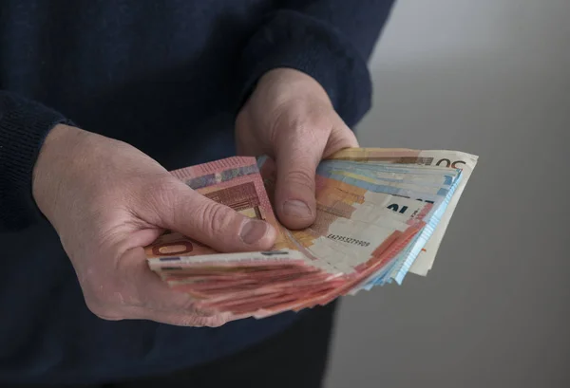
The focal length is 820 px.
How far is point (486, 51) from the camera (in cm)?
69.9
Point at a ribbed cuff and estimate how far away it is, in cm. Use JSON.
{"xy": [310, 60], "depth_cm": 52.6}
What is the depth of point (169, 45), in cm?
51.2
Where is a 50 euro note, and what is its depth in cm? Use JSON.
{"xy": [427, 161], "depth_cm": 47.3}
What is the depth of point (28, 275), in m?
0.519
